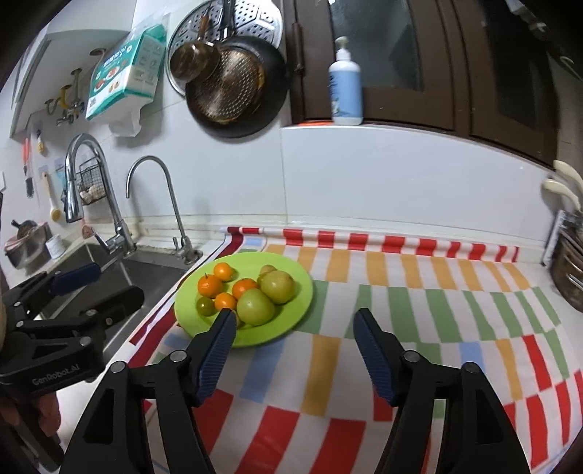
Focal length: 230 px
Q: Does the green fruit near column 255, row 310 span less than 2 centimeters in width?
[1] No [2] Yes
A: 1
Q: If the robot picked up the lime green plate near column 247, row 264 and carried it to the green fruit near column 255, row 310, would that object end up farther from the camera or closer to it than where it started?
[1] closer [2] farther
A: 1
